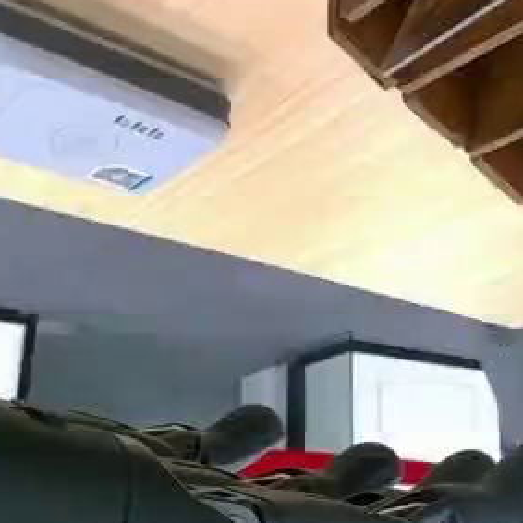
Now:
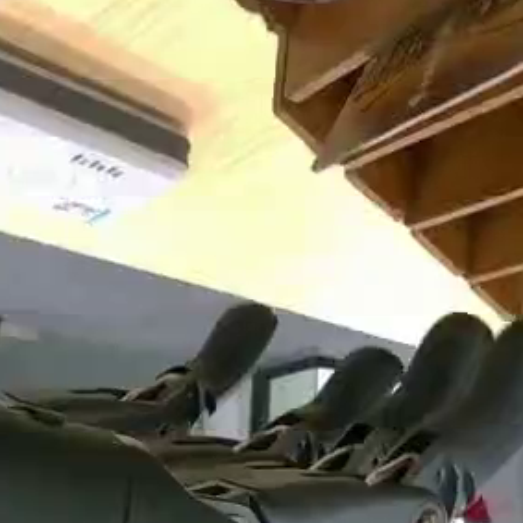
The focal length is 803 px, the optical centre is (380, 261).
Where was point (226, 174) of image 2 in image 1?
[267, 133]
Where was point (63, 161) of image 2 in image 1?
[105, 124]
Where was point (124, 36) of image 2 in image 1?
out of view
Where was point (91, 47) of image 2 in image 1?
[129, 2]
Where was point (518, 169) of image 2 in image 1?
out of view
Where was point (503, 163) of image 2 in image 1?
out of view
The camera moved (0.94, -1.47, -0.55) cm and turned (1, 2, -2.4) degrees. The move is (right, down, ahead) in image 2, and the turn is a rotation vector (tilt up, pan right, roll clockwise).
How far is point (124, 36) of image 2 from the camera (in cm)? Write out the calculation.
Same point in image 1: out of view, so can't triangulate
Depth: about 30.0 cm
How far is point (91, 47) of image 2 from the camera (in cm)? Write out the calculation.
Same point in image 1: (129, 2)
Lens distortion: small
Corrected for the turn = (129, 2) rotated by (-1, -2, 2.4) degrees = (110, 4)
Shift in y = 4 - 47 = -43 px
Pixels from centre = 4 - 261 = -257 px
Depth = (focal length * move down - pixels from centre * move ahead) / shift = (803 * (-1.47) - (-257) * (-0.55)) / (-43) = (-1180.41 - 141.35) / (-43) = -1321.76 / (-43) = 30.7 cm
